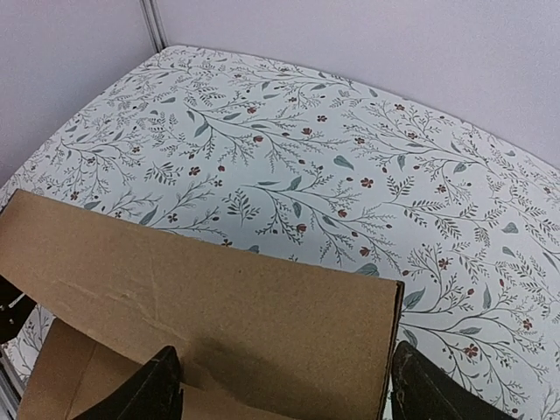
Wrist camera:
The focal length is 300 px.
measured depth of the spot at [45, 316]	11.2 inches
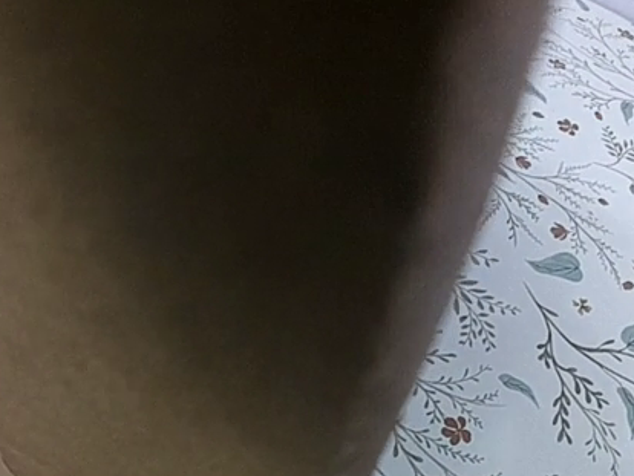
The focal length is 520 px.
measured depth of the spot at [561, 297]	10.4 inches
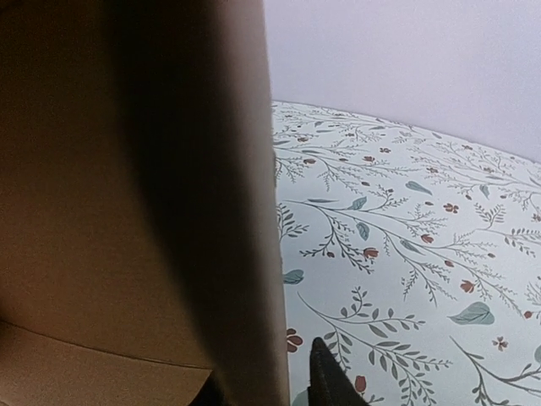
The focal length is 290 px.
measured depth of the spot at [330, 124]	18.0 inches
